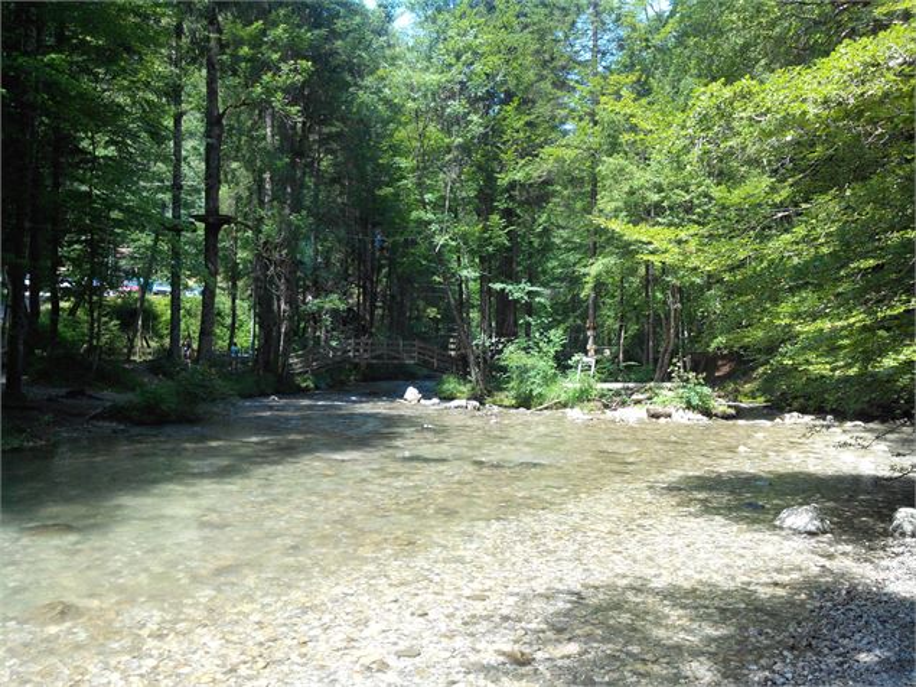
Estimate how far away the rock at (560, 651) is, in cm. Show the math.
Edge pixels: (545, 654), (580, 647)
Physical size ≈ 22.6 cm
Apparent size = √((580 - 545)² + (654 - 647)²) = 36 px
Focal length ≈ 640 px
Depth = focal length · physical size / apparent size = 640 · 22.6 / 36 = 401.8 cm
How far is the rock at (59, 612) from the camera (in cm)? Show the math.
Edge pixels: (33, 615), (79, 609)
Physical size ≈ 32.6 cm
Apparent size = √((79 - 33)² + (615 - 609)²) = 46 px
Depth = focal length · physical size / apparent size = 640 · 32.6 / 46 = 453.6 cm
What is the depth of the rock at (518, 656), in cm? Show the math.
Edge pixels: (497, 651), (533, 661)
Physical size ≈ 23.1 cm
Apparent size = √((533 - 497)² + (661 - 651)²) = 37 px
Depth = focal length · physical size / apparent size = 640 · 23.1 / 37 = 399.6 cm
